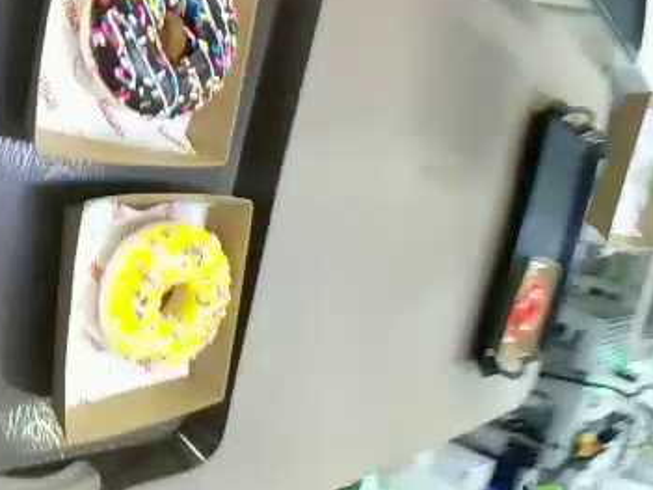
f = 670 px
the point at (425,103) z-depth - 63 centimetres.
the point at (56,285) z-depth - 37 centimetres.
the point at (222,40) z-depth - 36 centimetres.
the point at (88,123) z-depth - 35 centimetres.
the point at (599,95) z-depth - 107 centimetres.
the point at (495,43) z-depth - 72 centimetres.
